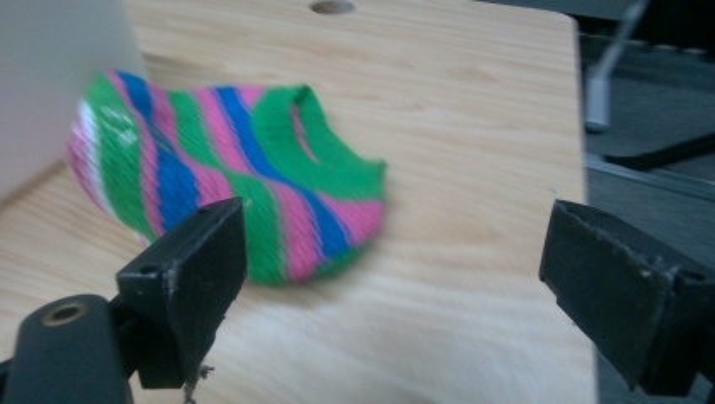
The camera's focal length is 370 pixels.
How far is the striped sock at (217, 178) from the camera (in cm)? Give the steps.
Real size ≈ 12.8 cm
Opposite edges: (73, 168), (384, 191)
Size in the image = √((384 − 73)² + (191 − 168)²) = 312 px
Distance from the camera = focal length × real size / size in the image = 370 × 12.8 / 312 = 15.2 cm
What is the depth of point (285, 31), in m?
0.354
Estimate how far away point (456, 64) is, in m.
0.311
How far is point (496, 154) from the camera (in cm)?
22.7
